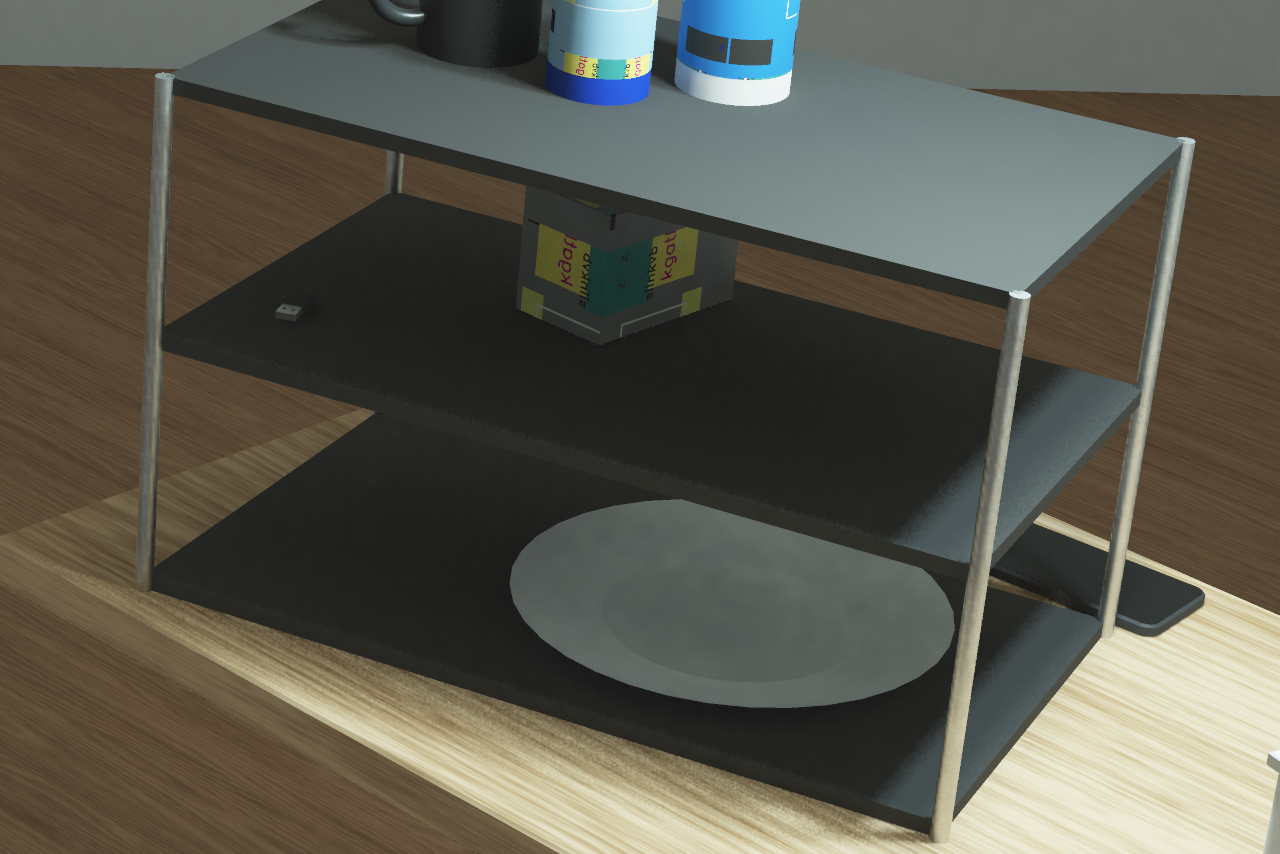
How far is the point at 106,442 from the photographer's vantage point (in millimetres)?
4389

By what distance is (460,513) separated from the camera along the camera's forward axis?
2.169 m

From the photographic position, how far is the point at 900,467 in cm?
192.7

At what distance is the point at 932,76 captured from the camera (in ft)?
19.347

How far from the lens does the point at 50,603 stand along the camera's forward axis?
208.4 cm

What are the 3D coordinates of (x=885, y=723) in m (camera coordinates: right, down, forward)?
(0.135, 0.163, 1.980)

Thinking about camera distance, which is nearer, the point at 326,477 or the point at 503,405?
the point at 503,405

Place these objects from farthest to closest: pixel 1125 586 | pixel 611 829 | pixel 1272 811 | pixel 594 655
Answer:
pixel 1125 586 > pixel 594 655 > pixel 611 829 > pixel 1272 811

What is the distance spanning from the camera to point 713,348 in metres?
2.050

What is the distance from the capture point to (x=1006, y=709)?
200.8 centimetres

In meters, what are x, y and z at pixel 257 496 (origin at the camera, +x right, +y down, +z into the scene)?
(-0.230, 0.042, 2.164)

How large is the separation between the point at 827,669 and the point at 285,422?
2.532 m

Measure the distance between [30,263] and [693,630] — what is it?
2.973 metres

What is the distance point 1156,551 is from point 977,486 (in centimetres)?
251.6

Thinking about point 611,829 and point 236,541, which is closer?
point 611,829

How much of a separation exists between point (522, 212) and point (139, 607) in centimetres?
320.8

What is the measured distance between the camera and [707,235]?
2.079 m
